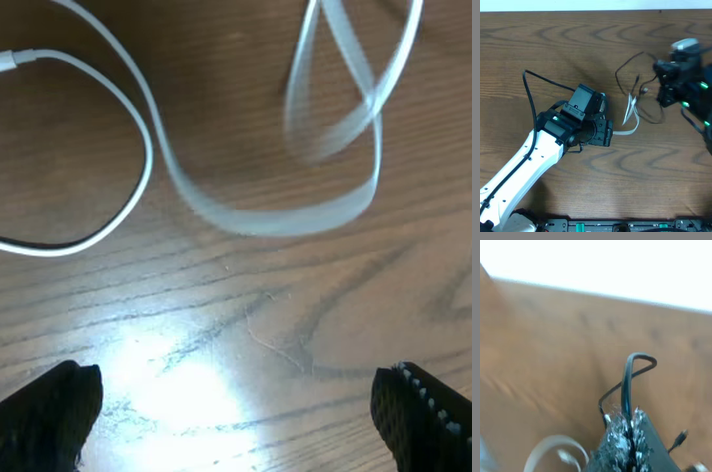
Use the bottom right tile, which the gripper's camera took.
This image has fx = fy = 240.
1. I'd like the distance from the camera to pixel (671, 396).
41.4cm
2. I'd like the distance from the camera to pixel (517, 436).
46.3cm
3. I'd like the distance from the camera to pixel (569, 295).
70.8cm
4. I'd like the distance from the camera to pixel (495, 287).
86.9cm
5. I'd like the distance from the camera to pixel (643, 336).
52.2cm
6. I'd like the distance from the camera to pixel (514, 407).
50.9cm
